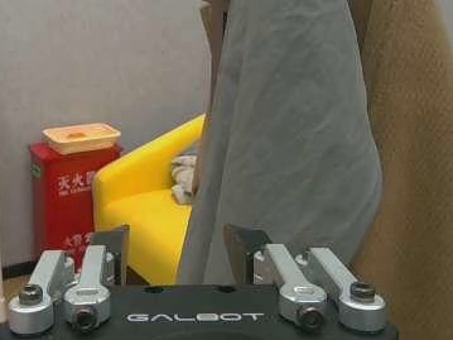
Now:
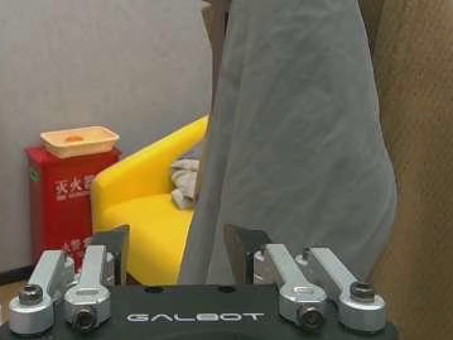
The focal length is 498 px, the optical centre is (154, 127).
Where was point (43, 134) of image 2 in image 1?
[45, 131]
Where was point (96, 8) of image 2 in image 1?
[98, 6]
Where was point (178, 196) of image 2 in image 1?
[178, 191]
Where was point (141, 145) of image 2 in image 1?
[142, 142]
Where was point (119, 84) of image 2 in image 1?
[120, 81]
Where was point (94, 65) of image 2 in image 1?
[95, 62]
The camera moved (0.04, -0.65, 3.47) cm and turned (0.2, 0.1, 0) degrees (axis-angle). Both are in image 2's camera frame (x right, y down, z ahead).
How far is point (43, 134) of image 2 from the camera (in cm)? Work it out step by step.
In image 1: (45, 131)
Lens distortion: small
With the camera's turn undone = (45, 131) rotated by (-0.2, -0.1, 0) degrees = (44, 133)
Disparity in x = 44 − 43 = 1 px, too small to triangulate
Depth by eye ≈ 204.4 cm
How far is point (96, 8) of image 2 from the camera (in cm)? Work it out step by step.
In image 1: (98, 6)
Lens distortion: small
With the camera's turn undone = (98, 6) rotated by (-0.2, -0.1, 0) degrees = (97, 8)
Disparity in x = 97 − 96 = 1 px, too small to triangulate
Depth by eye ≈ 213.6 cm
